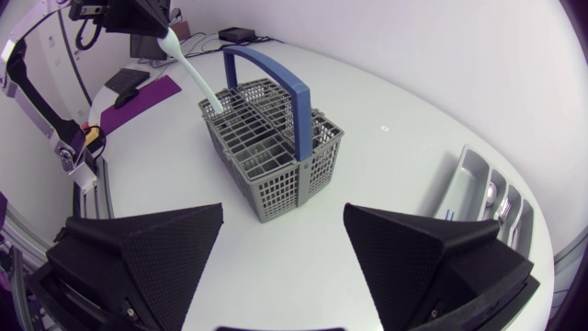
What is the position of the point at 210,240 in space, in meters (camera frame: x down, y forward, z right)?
(0.040, 0.088, -0.035)

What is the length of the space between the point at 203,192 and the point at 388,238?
35.2cm

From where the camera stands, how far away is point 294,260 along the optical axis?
0.899ft

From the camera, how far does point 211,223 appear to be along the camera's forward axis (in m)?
0.090

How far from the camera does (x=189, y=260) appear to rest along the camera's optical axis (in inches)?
2.64

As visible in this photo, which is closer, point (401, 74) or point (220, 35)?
point (401, 74)

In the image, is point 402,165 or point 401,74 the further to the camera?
point 401,74

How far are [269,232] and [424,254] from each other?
28.5cm

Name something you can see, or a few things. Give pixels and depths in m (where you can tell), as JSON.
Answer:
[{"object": "utensil", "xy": [196, 74]}, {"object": "organizer", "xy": [486, 199]}, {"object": "basket", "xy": [275, 146], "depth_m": 0.262}]

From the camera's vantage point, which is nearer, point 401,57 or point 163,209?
point 163,209

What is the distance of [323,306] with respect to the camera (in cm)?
22.3

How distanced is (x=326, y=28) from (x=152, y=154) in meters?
0.769

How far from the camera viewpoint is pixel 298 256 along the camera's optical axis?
0.910 ft

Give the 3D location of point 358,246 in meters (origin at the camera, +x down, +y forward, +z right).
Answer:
(0.042, 0.085, 0.033)

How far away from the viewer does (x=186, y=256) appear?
0.065 metres

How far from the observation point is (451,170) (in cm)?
36.7

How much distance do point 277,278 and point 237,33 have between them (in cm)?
111.6

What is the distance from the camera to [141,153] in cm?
43.9
